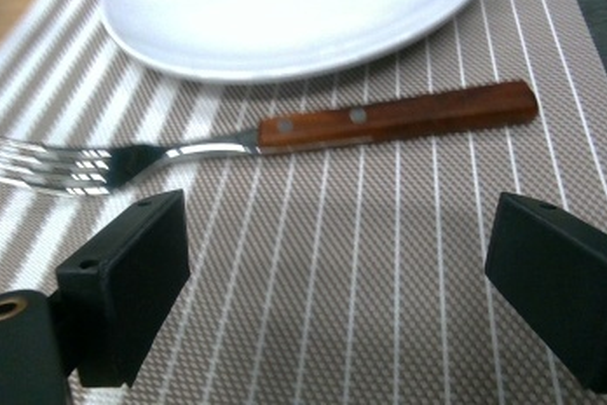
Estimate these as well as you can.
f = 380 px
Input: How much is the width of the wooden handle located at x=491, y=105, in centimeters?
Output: Something like 1.3 cm.
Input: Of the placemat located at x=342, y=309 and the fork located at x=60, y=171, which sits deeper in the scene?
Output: the fork
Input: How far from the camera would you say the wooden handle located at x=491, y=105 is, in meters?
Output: Estimated at 0.130 m.
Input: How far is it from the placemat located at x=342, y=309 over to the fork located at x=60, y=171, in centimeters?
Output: About 13.1 cm apart.
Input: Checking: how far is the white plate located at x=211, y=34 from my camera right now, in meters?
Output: I'd say 0.188 m.
